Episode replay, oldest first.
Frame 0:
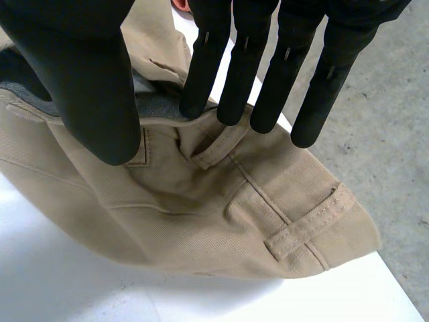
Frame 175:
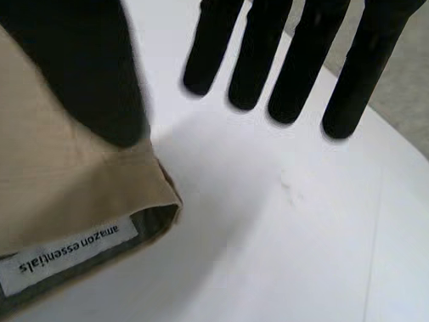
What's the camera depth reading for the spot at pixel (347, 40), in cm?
57.9 cm.

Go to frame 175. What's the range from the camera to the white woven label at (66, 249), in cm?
17.5 cm.

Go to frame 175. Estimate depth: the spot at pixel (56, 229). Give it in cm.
17.2 cm.

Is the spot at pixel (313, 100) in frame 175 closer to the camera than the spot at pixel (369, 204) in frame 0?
Yes.

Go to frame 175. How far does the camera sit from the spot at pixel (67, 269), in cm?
17.2 cm.

